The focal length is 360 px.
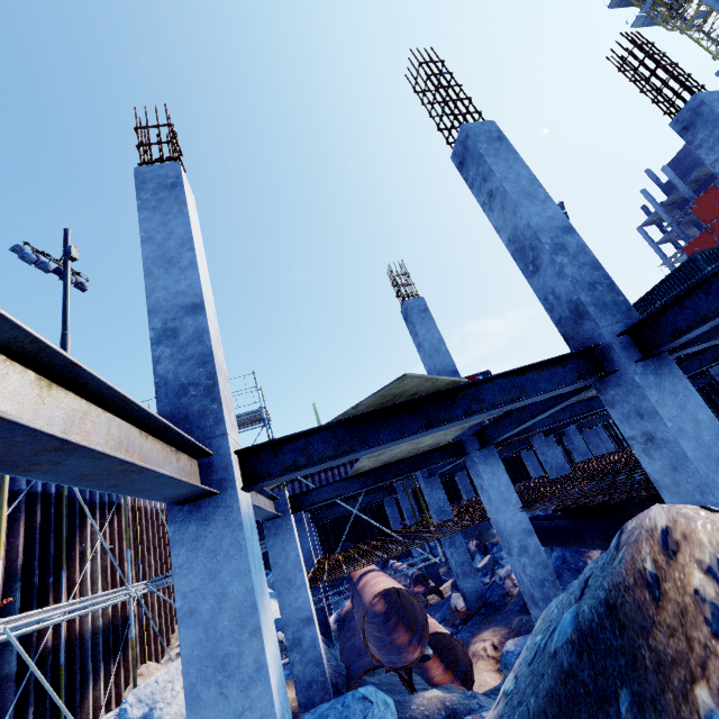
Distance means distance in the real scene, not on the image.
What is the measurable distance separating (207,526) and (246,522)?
0.34m

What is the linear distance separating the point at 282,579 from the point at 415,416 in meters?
5.44

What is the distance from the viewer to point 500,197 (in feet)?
17.8

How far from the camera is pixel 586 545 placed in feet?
28.1

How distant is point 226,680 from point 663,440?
15.5 feet

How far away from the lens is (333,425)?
3.76 m

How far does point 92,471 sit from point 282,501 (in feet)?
21.8

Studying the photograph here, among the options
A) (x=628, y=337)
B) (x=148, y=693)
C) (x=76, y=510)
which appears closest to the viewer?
(x=628, y=337)

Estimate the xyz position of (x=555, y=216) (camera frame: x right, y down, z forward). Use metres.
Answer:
(2.79, -2.04, 5.11)

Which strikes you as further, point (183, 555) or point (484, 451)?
point (484, 451)

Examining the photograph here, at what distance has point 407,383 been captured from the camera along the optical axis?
11.0 feet

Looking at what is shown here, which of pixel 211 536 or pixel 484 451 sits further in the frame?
pixel 484 451

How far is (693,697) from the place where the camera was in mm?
783

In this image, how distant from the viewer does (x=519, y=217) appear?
203 inches

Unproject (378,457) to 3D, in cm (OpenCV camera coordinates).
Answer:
(37, 195, 713)

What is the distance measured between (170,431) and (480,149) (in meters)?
5.86

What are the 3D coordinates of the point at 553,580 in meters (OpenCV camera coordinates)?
(4.09, 4.65, 7.58)

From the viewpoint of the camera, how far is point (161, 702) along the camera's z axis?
242 inches

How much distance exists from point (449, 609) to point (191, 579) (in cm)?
1217

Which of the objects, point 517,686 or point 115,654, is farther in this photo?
point 115,654

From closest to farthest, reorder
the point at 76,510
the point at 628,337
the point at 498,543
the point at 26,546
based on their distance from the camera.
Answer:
the point at 628,337 → the point at 26,546 → the point at 76,510 → the point at 498,543

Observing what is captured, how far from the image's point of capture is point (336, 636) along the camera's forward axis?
12977 mm

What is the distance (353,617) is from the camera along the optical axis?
10586 mm
